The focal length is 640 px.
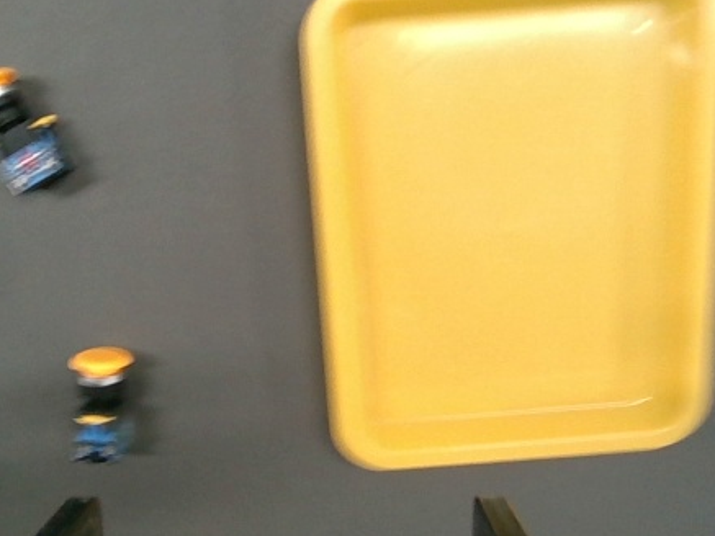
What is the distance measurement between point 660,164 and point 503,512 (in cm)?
38.2

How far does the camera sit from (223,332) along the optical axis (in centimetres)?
46.2

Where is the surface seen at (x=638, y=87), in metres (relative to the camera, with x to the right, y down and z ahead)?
(0.189, -0.122, 0.444)

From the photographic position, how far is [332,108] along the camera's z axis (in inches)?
16.06

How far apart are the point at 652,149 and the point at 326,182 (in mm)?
227

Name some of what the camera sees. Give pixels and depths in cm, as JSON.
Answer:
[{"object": "yellow tray", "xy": [527, 211], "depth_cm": 45.5}]

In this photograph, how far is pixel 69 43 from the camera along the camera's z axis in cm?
42.3

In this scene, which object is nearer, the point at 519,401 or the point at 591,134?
the point at 591,134

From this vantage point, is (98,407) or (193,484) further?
(193,484)

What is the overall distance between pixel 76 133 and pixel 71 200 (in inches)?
1.85

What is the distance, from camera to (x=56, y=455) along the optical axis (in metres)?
0.47

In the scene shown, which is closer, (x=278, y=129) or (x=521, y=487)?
(x=278, y=129)

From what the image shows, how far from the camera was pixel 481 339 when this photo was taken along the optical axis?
0.47m

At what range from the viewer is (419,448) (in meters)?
0.46

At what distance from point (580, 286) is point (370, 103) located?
19.9cm

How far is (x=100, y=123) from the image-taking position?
0.43 meters

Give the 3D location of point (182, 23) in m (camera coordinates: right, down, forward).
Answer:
(-0.118, -0.164, 0.424)

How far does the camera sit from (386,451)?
0.45m
